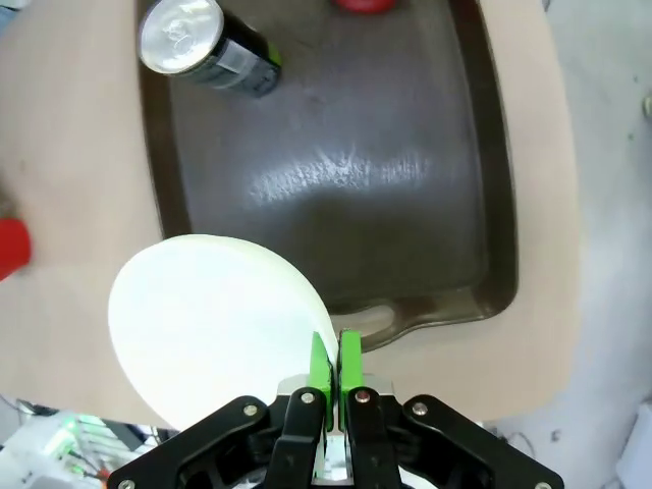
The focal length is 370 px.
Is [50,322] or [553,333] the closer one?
[553,333]

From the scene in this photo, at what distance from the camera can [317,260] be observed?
1.003ft

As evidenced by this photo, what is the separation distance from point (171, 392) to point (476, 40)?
31.0 cm

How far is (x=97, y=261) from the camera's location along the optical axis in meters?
0.344

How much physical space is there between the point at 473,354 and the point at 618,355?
142.6 cm

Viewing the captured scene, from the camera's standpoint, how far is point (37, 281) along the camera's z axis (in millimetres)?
369

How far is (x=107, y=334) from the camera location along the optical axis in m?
0.367

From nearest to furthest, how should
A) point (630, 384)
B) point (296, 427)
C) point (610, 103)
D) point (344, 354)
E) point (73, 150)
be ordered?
1. point (296, 427)
2. point (344, 354)
3. point (73, 150)
4. point (610, 103)
5. point (630, 384)

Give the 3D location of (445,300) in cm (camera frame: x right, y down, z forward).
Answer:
(9.5, 3.9, 29.5)

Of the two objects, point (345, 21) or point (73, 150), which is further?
point (73, 150)

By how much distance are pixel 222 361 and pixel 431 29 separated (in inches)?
10.82

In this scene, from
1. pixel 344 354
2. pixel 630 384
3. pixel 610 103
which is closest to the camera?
pixel 344 354

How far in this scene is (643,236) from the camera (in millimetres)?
1059

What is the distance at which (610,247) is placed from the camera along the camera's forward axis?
1083 millimetres

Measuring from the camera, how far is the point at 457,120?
0.263 metres

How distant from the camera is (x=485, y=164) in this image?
0.874 ft

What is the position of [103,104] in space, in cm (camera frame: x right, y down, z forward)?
(-22.8, -14.8, 30.0)

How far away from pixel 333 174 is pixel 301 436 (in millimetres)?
228

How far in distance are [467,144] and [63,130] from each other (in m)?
0.403

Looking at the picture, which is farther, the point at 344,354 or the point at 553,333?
the point at 553,333

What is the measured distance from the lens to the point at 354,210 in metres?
0.291

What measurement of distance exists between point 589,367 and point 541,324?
4.334ft

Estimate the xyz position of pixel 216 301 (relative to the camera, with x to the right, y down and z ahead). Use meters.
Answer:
(-0.050, 0.021, 0.156)
